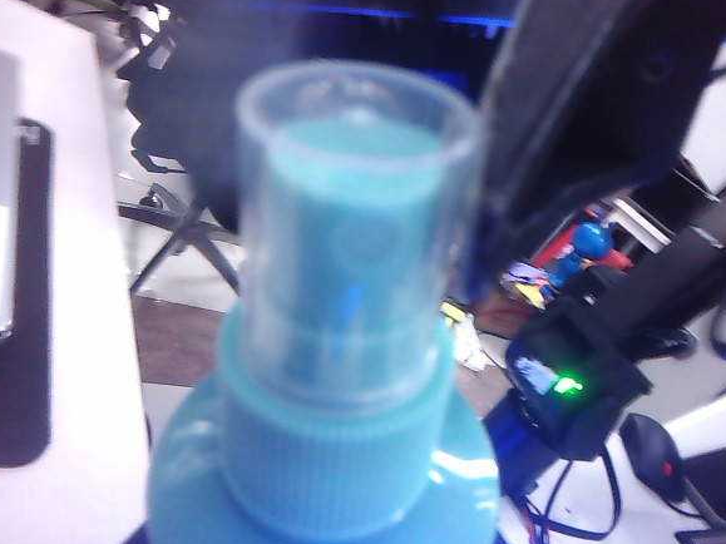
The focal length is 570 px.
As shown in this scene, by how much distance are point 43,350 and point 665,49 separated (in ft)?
1.00

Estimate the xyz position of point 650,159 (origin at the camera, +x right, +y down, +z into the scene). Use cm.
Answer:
(5.6, -2.2, 11.0)

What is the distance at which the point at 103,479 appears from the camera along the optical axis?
265 mm

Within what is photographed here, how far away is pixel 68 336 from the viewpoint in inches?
12.46

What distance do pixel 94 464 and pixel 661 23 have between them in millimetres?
278

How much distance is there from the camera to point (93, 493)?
0.846ft

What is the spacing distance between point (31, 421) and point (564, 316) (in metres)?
0.32

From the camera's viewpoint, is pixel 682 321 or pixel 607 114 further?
pixel 682 321

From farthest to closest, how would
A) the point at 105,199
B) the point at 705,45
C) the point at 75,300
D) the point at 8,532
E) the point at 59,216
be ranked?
the point at 105,199, the point at 59,216, the point at 75,300, the point at 8,532, the point at 705,45

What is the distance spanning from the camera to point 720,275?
1.154 feet

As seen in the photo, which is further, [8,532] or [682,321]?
[682,321]

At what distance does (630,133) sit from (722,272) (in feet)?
0.99

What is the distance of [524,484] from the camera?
415mm

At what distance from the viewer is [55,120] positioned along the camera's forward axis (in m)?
0.48

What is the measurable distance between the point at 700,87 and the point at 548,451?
347mm

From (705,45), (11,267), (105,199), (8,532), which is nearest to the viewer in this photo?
(705,45)

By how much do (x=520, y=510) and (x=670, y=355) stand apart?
0.16 m

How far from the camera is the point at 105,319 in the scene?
0.34 m

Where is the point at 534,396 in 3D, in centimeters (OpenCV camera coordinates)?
(11.8, 8.6, 38.9)

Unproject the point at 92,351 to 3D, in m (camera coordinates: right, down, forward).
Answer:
(-0.148, 0.044, 0.318)

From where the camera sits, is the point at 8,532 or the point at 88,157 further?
the point at 88,157

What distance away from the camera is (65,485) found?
0.25 meters

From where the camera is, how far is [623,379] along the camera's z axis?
1.183 ft
